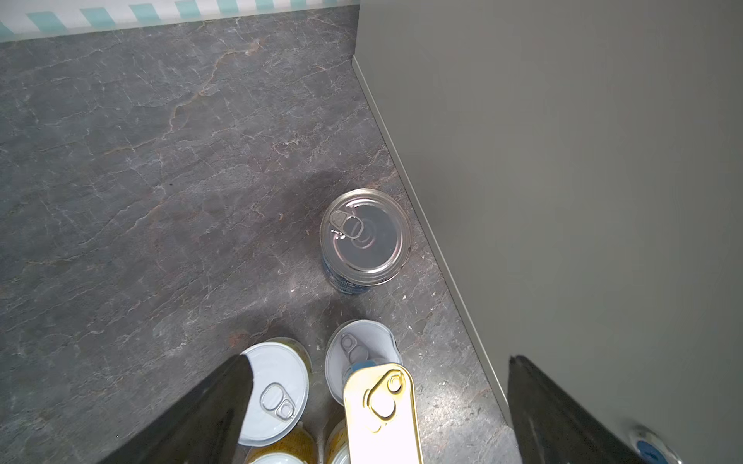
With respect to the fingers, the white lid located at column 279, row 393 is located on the left.
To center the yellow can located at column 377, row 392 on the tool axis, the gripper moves 0.3 centimeters right and 10.9 centimeters down.
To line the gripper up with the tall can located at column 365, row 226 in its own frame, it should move 0.8 centimeters left and 2.2 centimeters down.
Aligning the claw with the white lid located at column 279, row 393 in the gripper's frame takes 8.3 centimeters left and 14.0 centimeters down.
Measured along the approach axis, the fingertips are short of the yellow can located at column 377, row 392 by 6.2 centimeters.
